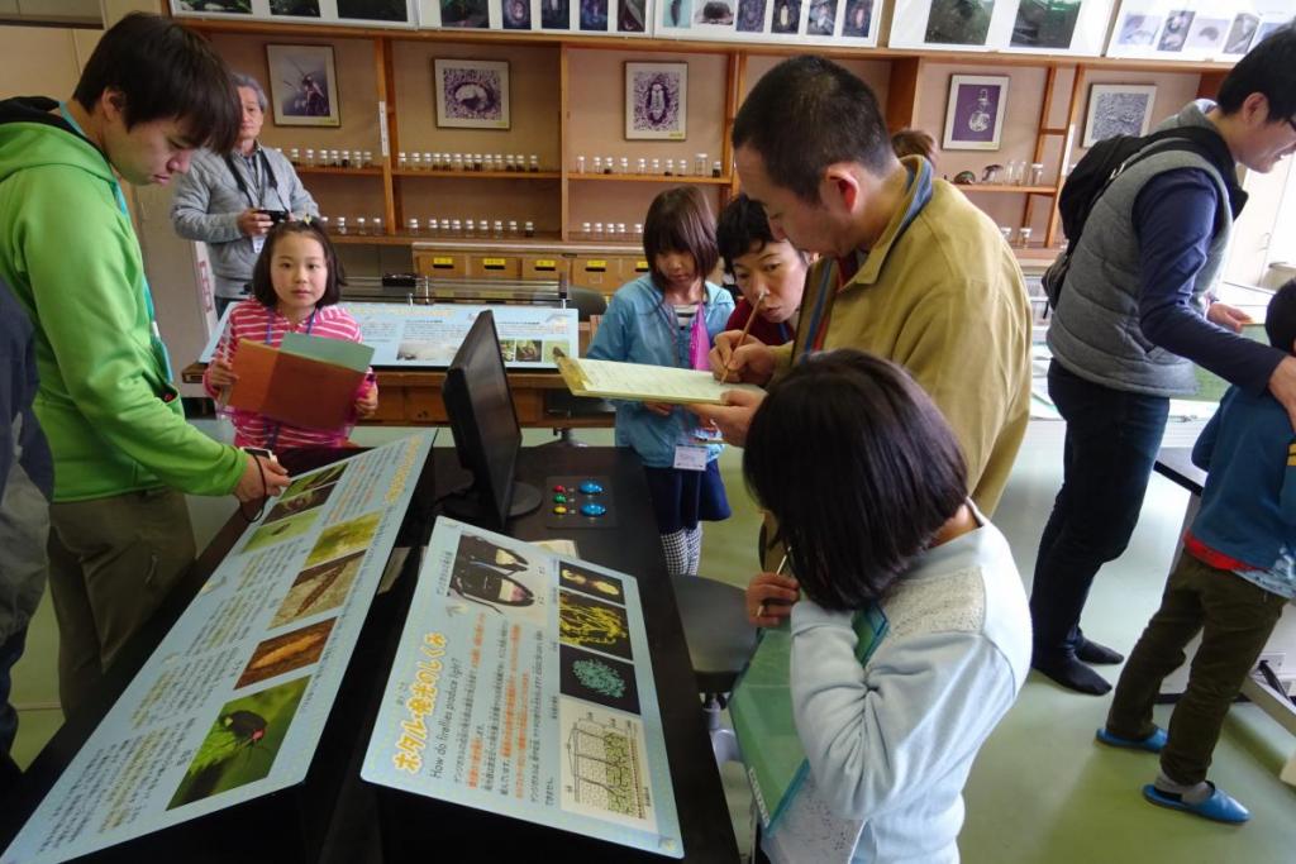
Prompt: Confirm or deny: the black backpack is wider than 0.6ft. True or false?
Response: True

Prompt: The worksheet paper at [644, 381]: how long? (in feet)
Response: 1ft end to end.

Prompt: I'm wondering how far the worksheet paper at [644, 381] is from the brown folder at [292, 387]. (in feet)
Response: About 2ft.

